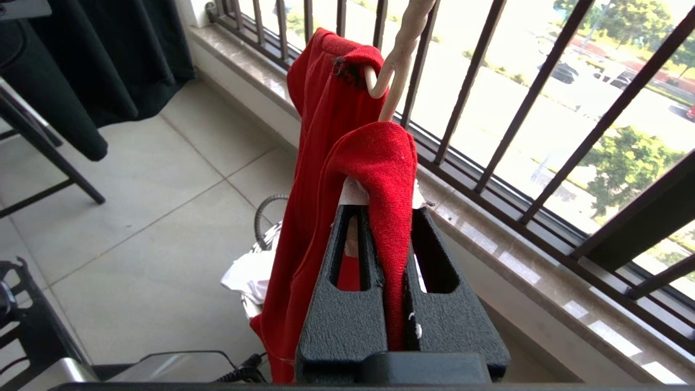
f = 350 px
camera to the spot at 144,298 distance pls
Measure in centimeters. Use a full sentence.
In camera coordinates, the spot at 144,298 has a depth of 104 centimetres.
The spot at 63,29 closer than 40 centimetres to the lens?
nope
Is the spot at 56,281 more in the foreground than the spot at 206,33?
yep
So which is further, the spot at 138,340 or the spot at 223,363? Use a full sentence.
Ranking the spot at 138,340 and the spot at 223,363 by depth, the farther comes out as the spot at 138,340.
